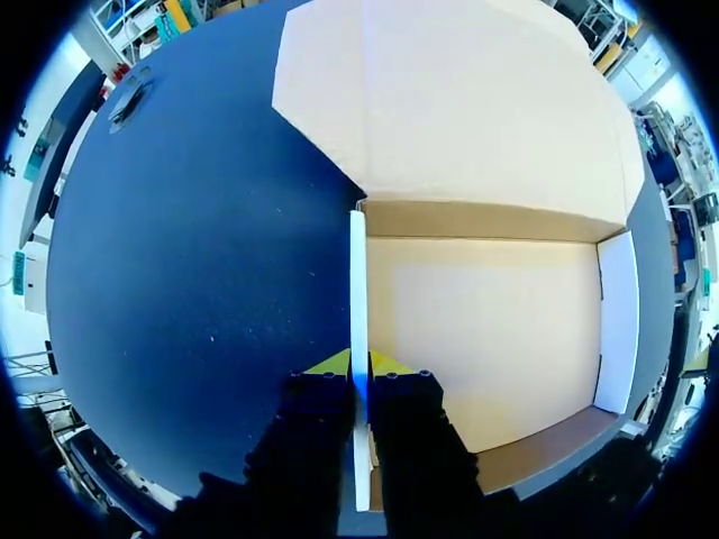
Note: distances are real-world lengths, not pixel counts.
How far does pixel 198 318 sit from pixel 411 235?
128 millimetres

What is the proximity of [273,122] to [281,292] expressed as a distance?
0.11 m

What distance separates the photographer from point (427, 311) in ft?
0.37

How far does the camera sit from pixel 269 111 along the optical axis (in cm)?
13.4

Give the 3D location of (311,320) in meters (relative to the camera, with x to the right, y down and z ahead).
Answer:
(-0.024, 0.028, 0.113)

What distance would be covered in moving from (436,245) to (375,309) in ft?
0.15

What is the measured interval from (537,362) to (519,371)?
16 millimetres

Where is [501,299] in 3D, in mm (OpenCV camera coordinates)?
(77, 20, 113)

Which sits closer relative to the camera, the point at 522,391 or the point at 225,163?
the point at 522,391

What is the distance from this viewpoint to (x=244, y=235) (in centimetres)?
11.9

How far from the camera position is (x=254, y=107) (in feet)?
0.44

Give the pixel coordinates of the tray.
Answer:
(484, 326)

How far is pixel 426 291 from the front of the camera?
4.45 inches

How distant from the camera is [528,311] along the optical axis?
0.11 metres

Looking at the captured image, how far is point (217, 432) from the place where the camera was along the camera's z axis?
10.0 centimetres

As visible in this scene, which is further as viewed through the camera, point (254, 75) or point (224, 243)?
point (254, 75)

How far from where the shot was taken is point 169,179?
4.93 inches

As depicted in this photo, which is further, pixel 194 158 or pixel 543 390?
pixel 194 158
